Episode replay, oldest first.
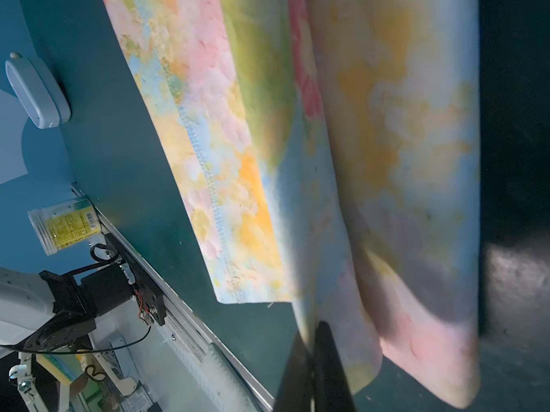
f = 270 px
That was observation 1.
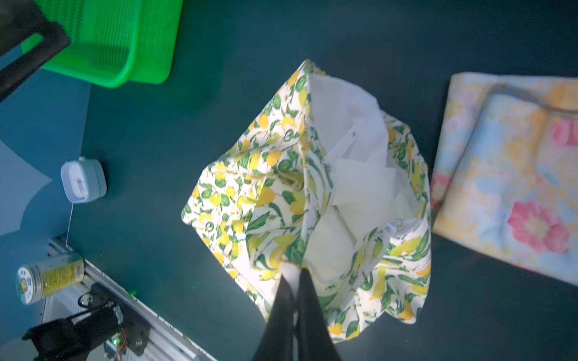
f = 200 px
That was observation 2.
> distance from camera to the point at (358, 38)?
29.7 cm
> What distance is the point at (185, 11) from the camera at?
40.6 cm
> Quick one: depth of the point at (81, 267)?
52.4 cm
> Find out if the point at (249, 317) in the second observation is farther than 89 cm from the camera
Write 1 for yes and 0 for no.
0
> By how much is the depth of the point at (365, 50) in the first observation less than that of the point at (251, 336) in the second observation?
26.7 cm
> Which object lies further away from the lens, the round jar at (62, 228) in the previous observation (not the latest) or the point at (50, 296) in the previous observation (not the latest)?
The round jar at (62, 228) in the previous observation (not the latest)
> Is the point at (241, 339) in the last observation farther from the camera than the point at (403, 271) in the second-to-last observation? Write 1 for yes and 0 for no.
1
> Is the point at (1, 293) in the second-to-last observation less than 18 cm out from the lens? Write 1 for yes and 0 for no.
0
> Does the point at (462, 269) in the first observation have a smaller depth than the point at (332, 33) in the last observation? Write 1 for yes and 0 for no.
1
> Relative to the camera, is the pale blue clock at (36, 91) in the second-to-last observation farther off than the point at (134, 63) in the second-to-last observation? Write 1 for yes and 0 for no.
1
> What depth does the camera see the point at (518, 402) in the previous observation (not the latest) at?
10.4 cm
